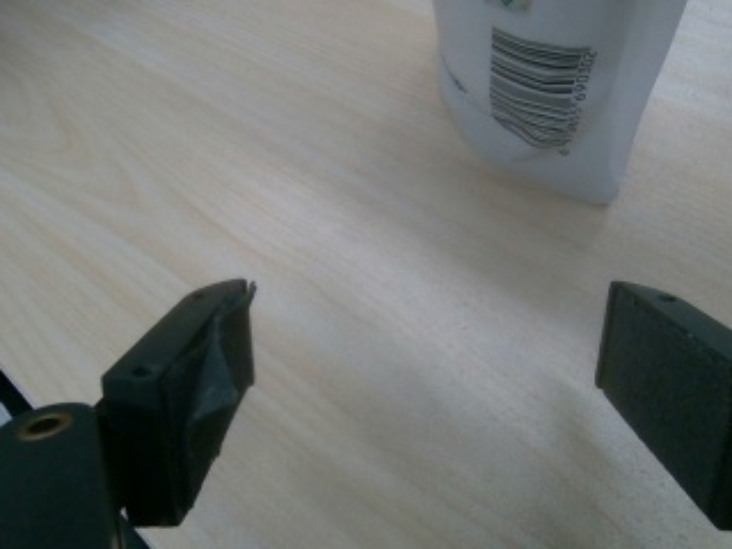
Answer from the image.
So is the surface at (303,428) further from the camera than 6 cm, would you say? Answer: Yes.
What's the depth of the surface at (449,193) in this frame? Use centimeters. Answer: 15.2
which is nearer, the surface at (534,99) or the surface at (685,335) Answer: surface at (685,335)
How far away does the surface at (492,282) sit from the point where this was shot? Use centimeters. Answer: 13.6
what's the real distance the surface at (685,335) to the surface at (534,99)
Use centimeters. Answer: 7.5
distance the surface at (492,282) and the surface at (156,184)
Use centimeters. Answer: 11.9
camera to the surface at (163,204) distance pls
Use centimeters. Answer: 16.9
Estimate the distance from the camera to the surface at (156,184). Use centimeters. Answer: 17.4
